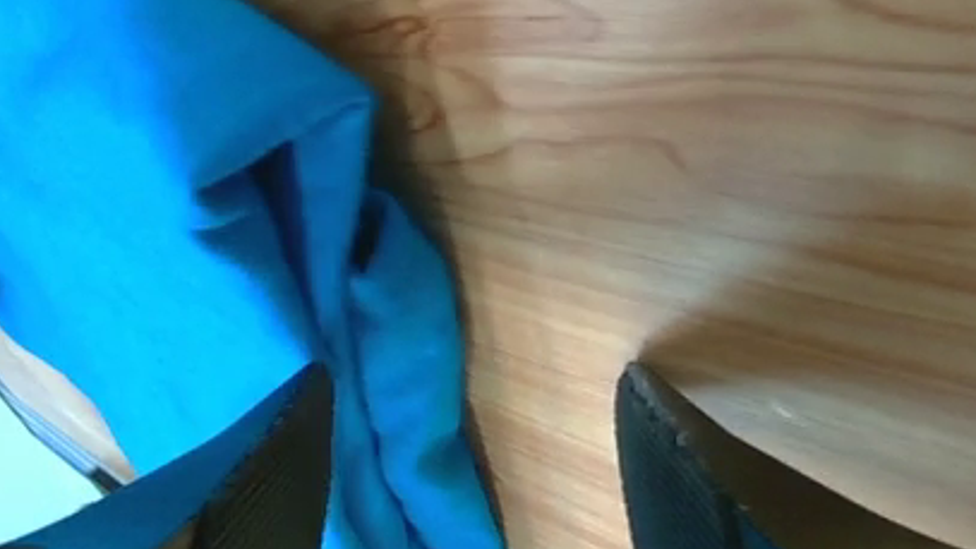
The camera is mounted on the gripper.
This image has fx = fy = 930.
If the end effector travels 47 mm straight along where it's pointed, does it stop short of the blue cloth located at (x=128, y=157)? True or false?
false
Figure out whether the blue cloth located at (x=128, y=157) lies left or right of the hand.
Pretty sure it's left.
